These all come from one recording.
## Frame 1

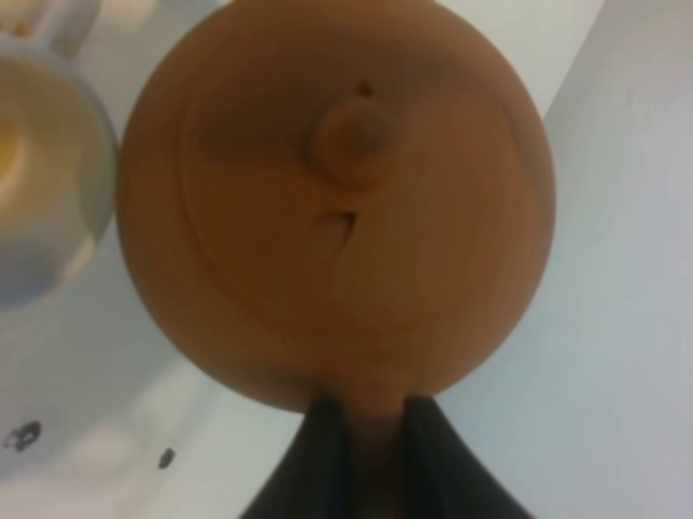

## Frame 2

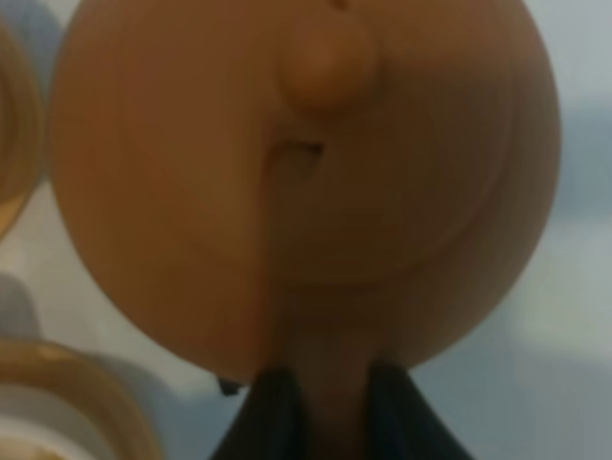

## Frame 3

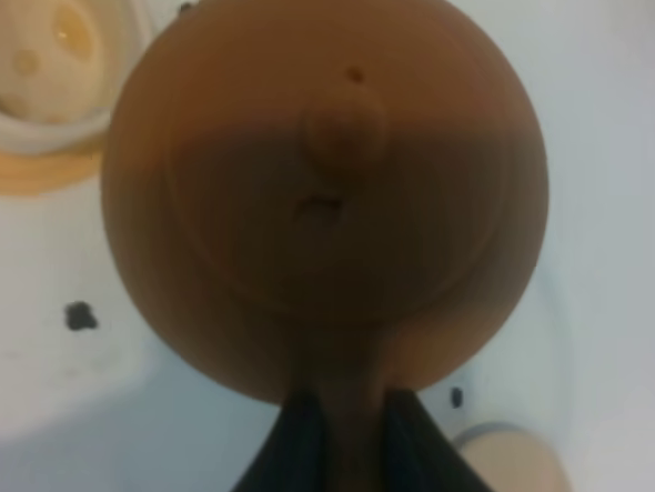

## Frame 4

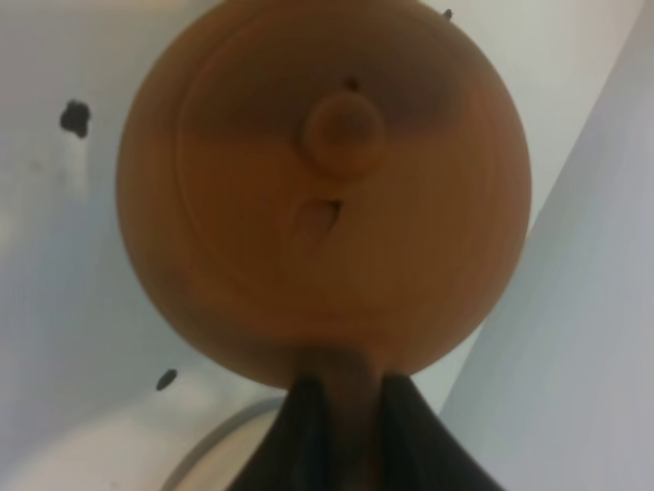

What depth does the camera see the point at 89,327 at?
Seen from the camera, the point at 89,327 lies at a depth of 20.4 cm.
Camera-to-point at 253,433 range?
The estimated depth of the point at 253,433 from the camera is 28.4 cm.
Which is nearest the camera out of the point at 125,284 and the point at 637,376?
Comparing how far the point at 125,284 and the point at 637,376 are from the camera, the nearer is the point at 125,284.
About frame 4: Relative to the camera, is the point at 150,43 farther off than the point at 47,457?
Nope
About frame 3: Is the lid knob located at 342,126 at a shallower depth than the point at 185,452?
Yep
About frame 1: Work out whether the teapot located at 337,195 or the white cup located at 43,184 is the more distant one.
Of the teapot located at 337,195 and the white cup located at 43,184, the more distant from the viewpoint is the white cup.
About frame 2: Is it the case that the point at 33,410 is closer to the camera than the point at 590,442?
Yep
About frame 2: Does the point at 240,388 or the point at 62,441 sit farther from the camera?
Given the point at 240,388 and the point at 62,441, the farther one from the lens is the point at 240,388.
